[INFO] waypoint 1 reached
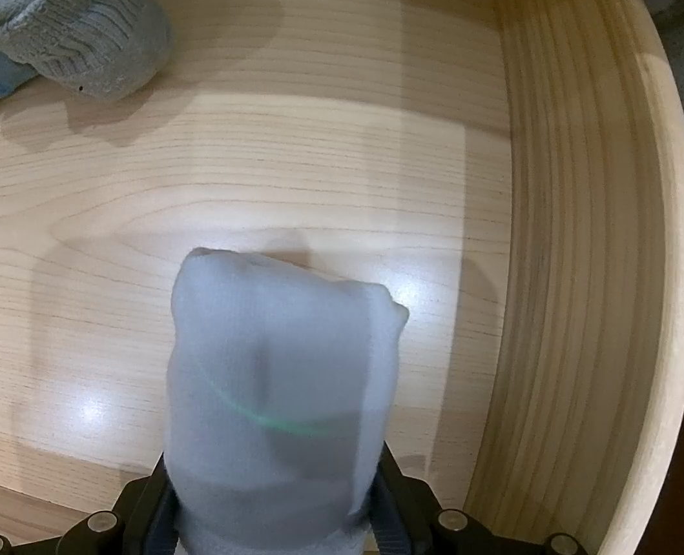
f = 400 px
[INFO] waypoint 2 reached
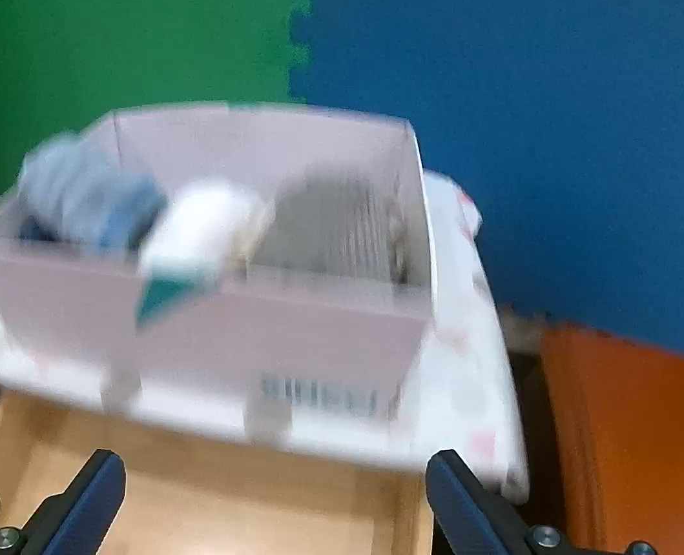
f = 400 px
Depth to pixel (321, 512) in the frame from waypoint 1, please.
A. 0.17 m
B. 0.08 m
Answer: B.
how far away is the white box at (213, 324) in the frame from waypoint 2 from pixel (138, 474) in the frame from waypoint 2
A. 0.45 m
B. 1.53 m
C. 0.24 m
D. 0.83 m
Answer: C.
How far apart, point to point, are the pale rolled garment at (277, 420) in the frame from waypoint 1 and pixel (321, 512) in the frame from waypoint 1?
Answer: 0.03 m
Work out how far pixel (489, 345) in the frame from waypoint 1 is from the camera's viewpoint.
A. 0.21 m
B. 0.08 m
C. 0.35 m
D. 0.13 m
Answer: D.
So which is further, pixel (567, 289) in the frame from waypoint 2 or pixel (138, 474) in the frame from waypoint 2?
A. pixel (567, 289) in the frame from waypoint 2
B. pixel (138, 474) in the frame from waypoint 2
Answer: A.
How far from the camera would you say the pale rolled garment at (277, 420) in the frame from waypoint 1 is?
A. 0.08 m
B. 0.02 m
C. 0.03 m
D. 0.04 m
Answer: A.
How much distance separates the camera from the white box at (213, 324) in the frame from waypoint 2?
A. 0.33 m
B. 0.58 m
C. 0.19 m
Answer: C.
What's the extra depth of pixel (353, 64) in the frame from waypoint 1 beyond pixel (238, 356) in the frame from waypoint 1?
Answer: 0.06 m
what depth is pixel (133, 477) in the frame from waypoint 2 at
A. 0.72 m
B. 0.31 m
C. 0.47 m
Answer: B.
